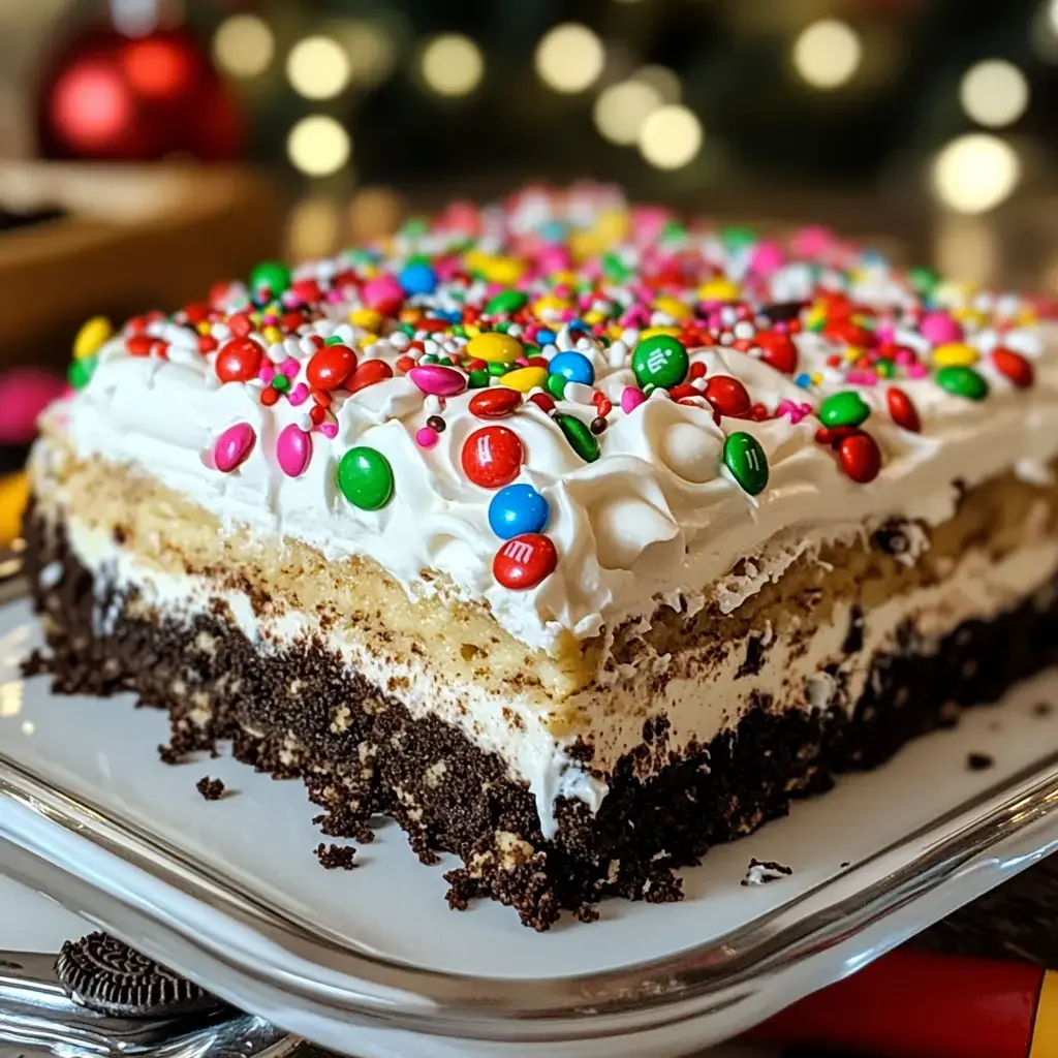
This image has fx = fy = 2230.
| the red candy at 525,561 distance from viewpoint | 426 mm |
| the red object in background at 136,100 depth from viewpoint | 778 mm |
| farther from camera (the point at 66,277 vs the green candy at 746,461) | the point at 66,277 |
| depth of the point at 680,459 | 447 mm |
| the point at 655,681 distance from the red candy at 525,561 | 41 mm |
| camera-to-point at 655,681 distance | 445 mm |
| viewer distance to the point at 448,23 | 993 mm |
